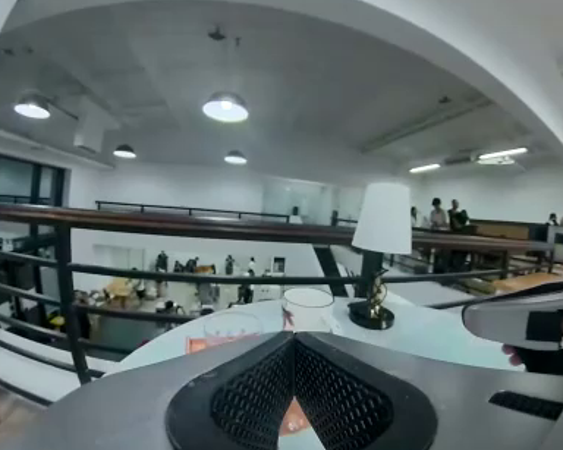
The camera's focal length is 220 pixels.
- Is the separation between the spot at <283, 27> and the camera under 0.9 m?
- no
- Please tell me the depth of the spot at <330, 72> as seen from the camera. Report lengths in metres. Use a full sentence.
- The spot at <330, 72> is at a depth of 2.98 m.
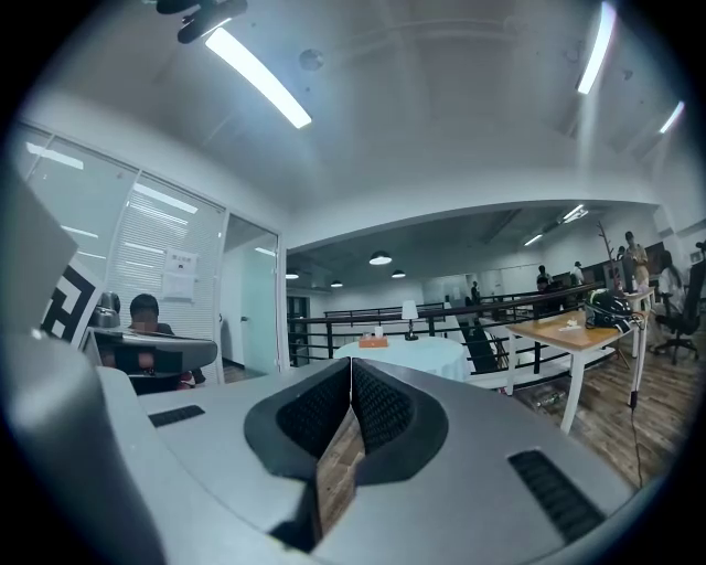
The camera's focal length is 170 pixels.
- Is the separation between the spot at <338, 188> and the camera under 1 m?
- no
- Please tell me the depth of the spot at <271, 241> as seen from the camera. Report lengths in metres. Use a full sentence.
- The spot at <271, 241> is at a depth of 2.51 m.
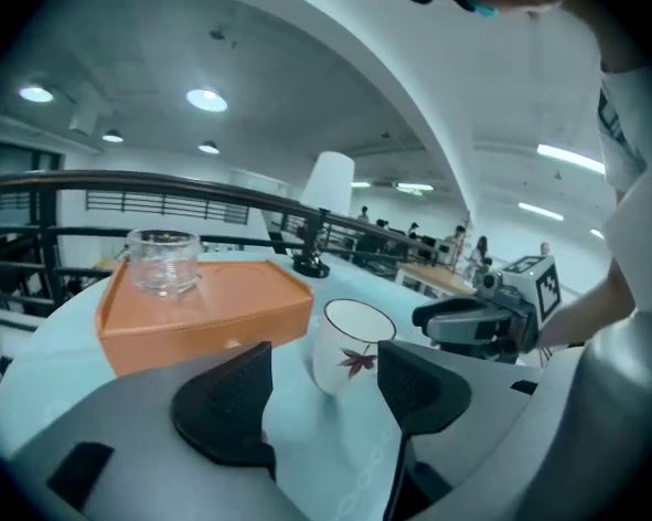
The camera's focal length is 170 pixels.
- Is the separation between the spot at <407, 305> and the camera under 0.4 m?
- no
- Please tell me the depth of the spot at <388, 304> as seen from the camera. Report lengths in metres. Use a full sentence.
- The spot at <388, 304> is at a depth of 0.46 m.
